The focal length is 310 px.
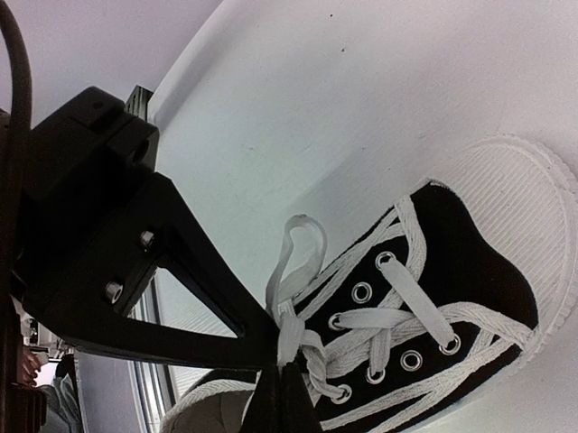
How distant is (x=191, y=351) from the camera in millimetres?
92

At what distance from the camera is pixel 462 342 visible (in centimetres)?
9.3

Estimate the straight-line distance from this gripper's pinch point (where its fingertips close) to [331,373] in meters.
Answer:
0.02

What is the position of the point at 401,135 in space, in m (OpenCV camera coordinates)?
(0.072, -0.050, 0.176)

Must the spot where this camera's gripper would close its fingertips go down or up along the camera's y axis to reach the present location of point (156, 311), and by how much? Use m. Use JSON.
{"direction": "down", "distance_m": 0.065}

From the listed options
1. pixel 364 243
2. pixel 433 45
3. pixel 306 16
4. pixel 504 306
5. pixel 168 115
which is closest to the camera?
pixel 504 306

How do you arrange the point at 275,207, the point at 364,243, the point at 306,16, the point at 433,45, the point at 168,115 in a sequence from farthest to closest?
the point at 168,115 → the point at 306,16 → the point at 275,207 → the point at 433,45 → the point at 364,243

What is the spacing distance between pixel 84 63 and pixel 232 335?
1.832 ft

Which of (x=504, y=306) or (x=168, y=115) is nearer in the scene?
(x=504, y=306)

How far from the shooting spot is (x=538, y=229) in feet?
0.28

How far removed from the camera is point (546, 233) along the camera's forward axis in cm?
8.3

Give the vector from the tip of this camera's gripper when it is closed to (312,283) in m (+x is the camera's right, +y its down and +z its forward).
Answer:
(0.011, -0.022, 0.038)

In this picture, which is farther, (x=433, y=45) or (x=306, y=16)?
(x=306, y=16)

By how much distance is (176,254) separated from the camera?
0.373ft

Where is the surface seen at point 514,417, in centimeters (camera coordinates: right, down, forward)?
(11.0, 9.5, 9.7)

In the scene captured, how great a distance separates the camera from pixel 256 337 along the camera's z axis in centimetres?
11.0

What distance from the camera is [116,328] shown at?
7.9 cm

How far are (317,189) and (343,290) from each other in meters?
0.10

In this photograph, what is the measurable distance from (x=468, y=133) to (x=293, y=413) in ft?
0.52

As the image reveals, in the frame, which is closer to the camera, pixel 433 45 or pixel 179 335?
pixel 179 335

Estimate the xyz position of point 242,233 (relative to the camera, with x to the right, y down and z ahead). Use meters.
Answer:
(-0.034, 0.014, 0.262)

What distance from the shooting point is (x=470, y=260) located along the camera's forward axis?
0.329 feet

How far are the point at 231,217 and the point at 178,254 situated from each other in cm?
16.5

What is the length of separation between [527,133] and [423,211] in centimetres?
8.1

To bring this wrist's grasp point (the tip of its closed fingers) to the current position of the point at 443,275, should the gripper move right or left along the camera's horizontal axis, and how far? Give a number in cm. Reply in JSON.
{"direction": "right", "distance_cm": 5.8}

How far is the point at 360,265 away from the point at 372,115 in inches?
4.57

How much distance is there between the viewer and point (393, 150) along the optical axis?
0.585 feet
